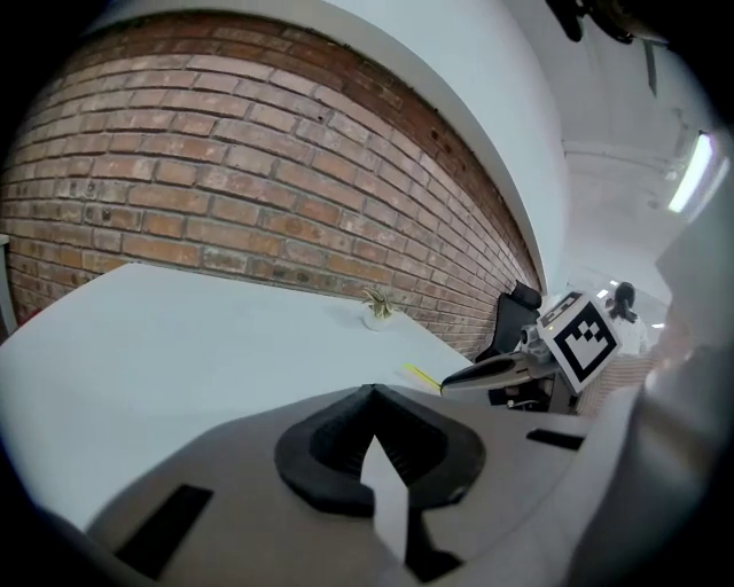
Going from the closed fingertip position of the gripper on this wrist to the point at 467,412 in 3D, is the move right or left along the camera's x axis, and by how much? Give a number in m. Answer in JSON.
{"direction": "right", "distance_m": 0.039}

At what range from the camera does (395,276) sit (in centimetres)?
58.1

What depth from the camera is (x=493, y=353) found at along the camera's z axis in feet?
3.601

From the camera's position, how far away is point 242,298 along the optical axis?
29.3cm

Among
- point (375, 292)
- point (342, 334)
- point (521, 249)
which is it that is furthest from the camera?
point (521, 249)

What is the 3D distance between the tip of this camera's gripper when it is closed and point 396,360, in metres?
0.193

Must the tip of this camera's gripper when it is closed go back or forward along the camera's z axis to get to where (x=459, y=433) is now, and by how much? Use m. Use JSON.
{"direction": "back", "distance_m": 0.059}

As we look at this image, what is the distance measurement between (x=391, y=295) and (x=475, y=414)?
0.545m

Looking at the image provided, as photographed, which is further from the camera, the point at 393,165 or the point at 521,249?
the point at 521,249

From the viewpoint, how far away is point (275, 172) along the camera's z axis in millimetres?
313

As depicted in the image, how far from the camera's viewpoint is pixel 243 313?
0.828 ft

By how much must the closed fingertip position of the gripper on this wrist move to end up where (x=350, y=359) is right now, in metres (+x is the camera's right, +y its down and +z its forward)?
(-0.036, 0.044, 0.141)

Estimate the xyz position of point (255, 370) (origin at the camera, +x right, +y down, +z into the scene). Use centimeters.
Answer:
(-12.7, 8.5, 16.3)

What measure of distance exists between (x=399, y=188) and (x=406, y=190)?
27mm

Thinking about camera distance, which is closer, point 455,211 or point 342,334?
point 342,334

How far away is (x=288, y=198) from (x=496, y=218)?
0.979m

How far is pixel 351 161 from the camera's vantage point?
1.236 feet

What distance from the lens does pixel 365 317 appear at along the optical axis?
36.6 centimetres

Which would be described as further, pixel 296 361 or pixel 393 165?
pixel 393 165

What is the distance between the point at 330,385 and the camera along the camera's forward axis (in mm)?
189

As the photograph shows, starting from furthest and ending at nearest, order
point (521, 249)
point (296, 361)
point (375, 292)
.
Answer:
point (521, 249) → point (375, 292) → point (296, 361)

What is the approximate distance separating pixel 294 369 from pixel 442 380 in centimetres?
24.0

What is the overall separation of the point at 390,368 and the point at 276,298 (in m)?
0.274

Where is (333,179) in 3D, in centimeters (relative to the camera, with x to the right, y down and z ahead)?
(-8.9, -28.8, 37.7)

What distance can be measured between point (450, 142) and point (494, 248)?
2.108 ft

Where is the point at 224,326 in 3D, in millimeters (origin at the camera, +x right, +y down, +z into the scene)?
(-207, 44, 203)

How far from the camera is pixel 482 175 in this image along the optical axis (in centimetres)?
60.3
